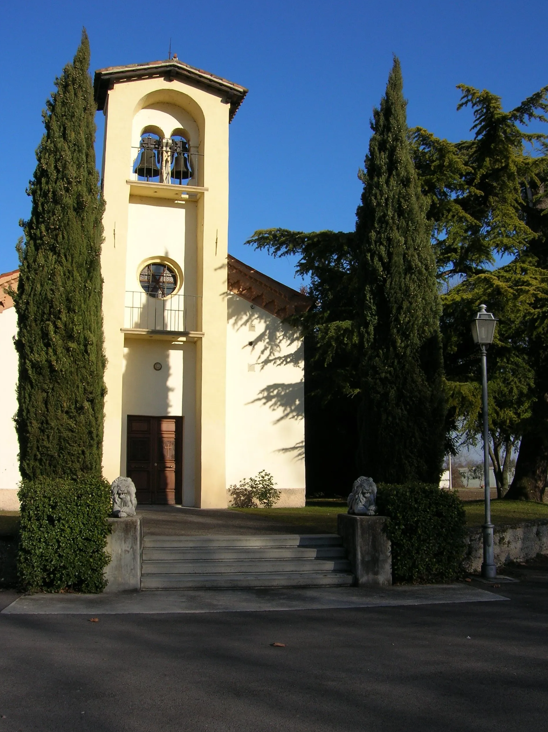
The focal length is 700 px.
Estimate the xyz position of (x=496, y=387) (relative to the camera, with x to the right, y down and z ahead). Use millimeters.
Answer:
(5614, 536, 17661)

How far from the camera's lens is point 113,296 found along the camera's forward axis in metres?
17.4

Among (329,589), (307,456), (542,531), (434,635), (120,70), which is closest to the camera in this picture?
(434,635)

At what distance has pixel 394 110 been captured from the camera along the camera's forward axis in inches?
491

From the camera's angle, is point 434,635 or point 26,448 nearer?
point 434,635

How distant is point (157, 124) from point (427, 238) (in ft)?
32.9

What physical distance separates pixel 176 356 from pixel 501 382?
27.9 feet

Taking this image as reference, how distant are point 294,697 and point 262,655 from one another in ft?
4.06

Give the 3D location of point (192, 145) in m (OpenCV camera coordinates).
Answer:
(-2.26, -6.07, 19.35)

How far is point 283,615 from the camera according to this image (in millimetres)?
8433

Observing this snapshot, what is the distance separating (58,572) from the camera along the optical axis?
374 inches

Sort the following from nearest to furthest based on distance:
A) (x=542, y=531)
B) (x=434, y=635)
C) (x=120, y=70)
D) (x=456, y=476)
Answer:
(x=434, y=635), (x=542, y=531), (x=120, y=70), (x=456, y=476)

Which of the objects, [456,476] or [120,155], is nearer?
[120,155]

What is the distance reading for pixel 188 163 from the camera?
19.0 meters

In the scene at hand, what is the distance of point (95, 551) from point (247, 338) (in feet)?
34.6

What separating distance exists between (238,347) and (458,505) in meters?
9.91

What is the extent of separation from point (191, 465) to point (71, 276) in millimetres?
8626

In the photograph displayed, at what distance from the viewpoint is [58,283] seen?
423 inches

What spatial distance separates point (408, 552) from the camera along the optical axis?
10.3 meters

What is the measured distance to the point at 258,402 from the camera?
63.0 feet

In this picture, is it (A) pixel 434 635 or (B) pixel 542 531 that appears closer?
(A) pixel 434 635

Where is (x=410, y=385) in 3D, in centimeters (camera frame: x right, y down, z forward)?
(222, 32, 1142)

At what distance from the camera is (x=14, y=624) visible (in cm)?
768
